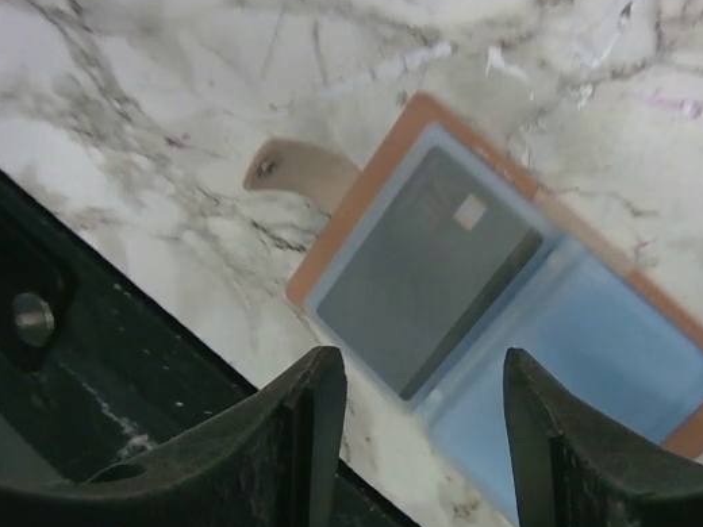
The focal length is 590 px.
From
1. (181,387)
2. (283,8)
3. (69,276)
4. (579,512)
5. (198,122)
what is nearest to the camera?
(579,512)

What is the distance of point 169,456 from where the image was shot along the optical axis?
8.5 cm

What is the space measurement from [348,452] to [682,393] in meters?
0.141

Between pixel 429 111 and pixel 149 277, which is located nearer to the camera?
pixel 429 111

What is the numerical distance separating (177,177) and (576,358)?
197 millimetres

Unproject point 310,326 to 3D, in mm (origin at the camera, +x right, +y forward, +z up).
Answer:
(-17, 260, -27)

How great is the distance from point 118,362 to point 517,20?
0.254 m

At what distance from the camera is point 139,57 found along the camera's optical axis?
0.292 meters

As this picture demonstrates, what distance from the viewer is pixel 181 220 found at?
29.0cm

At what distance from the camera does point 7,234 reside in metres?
0.344

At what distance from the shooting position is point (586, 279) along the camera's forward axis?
0.191m

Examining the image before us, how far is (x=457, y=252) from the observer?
21.0 centimetres

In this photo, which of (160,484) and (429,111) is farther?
(429,111)

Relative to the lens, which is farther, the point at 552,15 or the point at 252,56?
the point at 252,56

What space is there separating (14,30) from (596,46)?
0.295 metres

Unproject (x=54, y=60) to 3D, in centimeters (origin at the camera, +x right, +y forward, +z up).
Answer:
(-14.6, 32.1, 10.1)

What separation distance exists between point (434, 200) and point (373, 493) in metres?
0.132

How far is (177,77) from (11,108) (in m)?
0.117

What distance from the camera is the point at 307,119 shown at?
250 mm

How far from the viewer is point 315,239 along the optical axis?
0.255m

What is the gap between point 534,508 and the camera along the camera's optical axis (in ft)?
0.303

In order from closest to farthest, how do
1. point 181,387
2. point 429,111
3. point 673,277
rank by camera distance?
point 673,277, point 429,111, point 181,387

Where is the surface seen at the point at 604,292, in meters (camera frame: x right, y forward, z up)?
(0.086, 0.190, -0.010)
